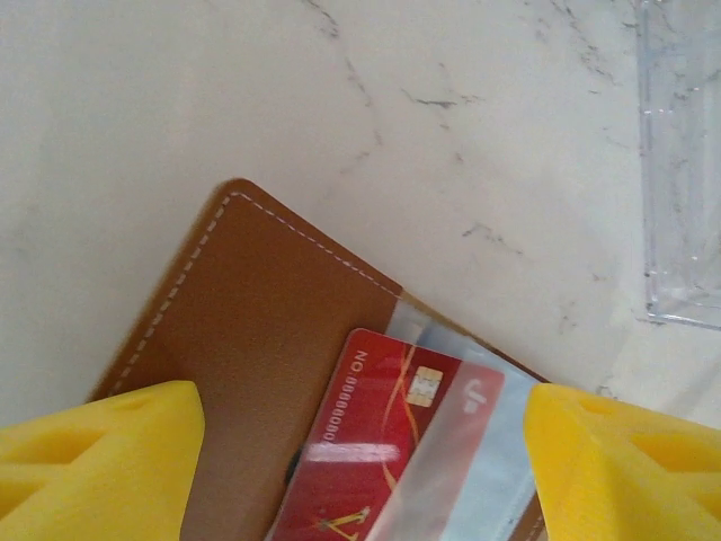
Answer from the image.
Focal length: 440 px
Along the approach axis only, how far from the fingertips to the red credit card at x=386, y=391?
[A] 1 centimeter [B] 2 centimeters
B
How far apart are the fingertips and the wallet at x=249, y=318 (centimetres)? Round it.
4 centimeters
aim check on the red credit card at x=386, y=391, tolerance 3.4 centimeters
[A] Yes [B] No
A
